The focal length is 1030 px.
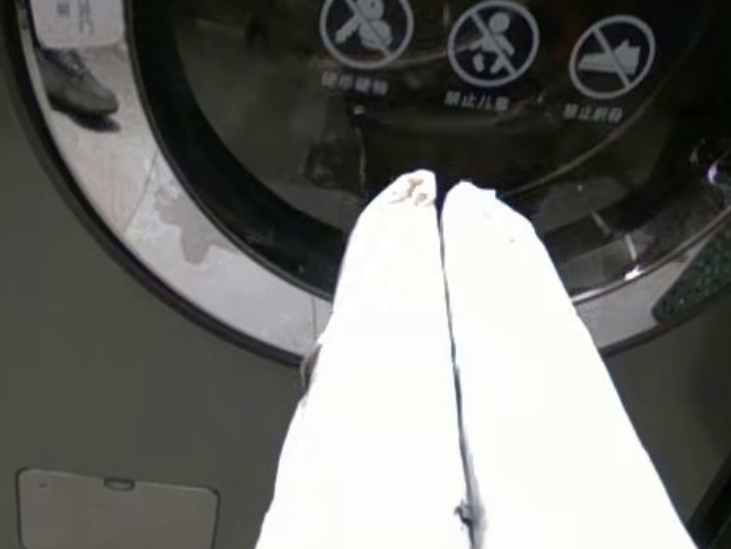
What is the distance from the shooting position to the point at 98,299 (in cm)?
69.1

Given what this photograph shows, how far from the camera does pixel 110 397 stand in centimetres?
75.3

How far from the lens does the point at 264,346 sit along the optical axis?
715mm

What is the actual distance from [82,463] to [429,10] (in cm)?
44.5

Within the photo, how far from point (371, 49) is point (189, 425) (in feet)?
1.076

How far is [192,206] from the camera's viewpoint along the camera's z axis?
636mm

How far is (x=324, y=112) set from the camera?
0.622m

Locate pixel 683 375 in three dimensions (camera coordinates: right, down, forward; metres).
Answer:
(0.239, 0.076, 0.788)

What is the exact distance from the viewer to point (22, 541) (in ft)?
2.820

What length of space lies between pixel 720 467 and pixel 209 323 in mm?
462

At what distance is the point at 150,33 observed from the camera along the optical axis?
1.891ft

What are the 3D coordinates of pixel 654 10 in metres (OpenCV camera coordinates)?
(0.165, -0.152, 0.599)

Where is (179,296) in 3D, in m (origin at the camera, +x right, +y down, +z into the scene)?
(-0.123, 0.014, 0.682)

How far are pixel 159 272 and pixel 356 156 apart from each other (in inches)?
5.84

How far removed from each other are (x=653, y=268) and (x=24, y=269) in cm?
42.1

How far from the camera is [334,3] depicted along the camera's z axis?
1.903 feet

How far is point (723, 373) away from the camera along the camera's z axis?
2.605ft
